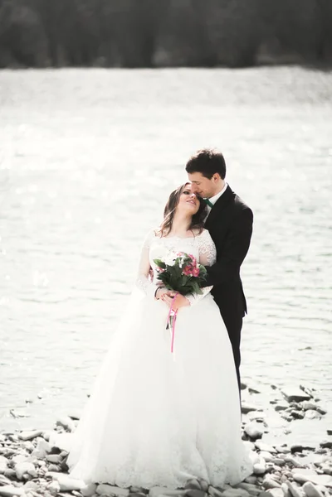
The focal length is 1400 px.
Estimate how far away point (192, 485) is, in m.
9.54
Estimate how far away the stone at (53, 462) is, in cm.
1040.4
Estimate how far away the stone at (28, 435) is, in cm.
1163.6
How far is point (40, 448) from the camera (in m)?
10.76
